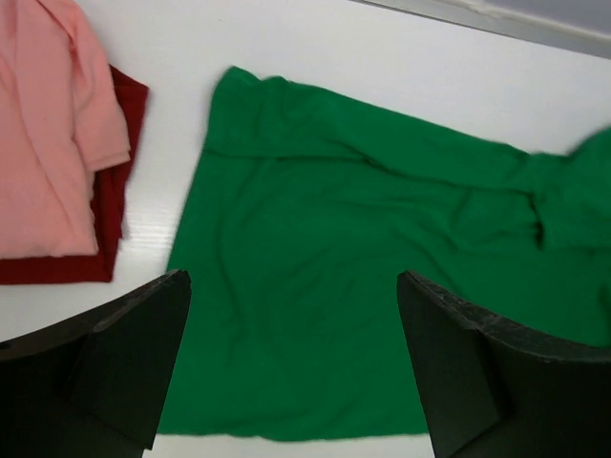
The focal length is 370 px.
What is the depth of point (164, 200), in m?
0.347
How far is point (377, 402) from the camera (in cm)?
38.4
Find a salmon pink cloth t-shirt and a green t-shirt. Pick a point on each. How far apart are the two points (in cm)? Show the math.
Salmon pink cloth t-shirt: at (62, 119), depth ≈ 28.7 cm
Green t-shirt: at (326, 193), depth ≈ 38.1 cm
Offset in the image plane ≈ 21.4 cm
Depth offset = 38.1 - 28.7 = 9.4 cm
Straight-line distance = √(offset in the image plane² + depth offset²) = √(21.4² + 9.4²) = 23.4 cm
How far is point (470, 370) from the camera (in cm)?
8.5
